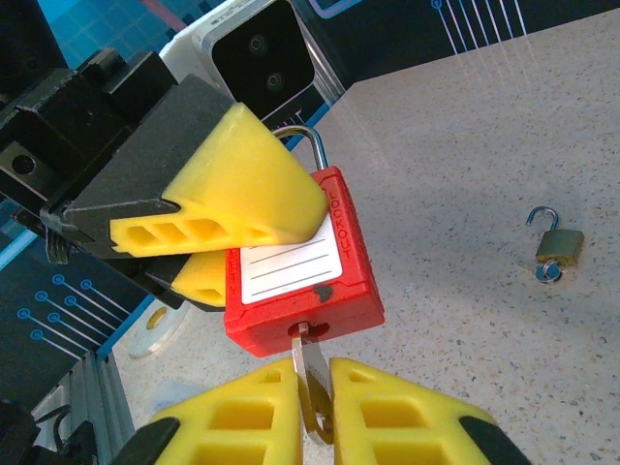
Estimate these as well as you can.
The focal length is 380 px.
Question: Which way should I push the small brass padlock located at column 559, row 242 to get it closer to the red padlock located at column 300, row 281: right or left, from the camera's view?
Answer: left

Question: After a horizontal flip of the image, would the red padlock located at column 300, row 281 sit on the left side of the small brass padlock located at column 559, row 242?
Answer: no

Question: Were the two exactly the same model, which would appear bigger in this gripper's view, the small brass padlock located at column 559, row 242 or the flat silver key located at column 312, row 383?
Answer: the flat silver key

